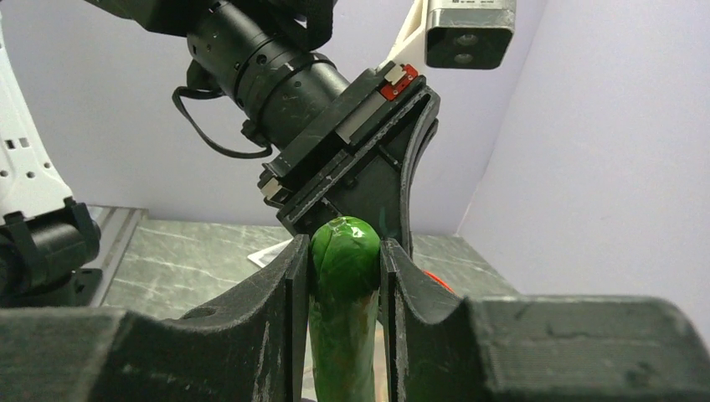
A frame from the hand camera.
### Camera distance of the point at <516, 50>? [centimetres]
77.2

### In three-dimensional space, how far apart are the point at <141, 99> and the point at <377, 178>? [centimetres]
55.6

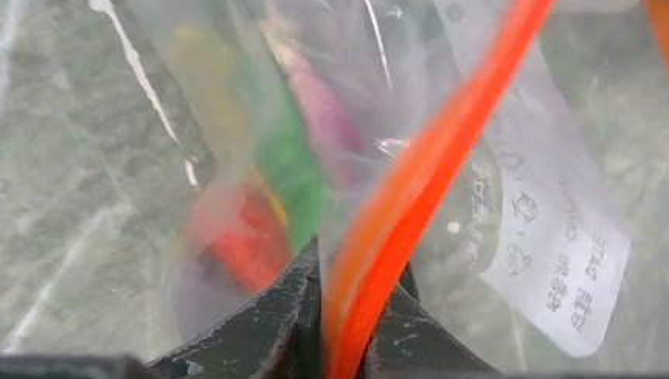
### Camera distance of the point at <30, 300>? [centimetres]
32.2

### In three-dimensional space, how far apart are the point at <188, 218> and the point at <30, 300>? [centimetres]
8.1

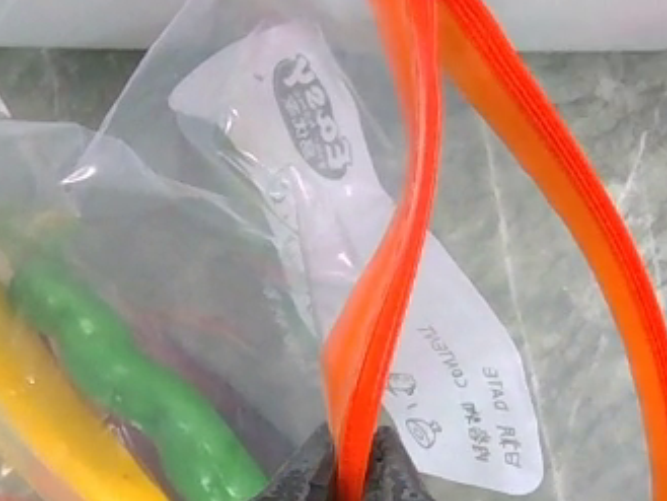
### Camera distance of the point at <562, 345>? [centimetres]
38.2

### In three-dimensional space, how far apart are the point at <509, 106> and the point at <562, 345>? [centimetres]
26.1

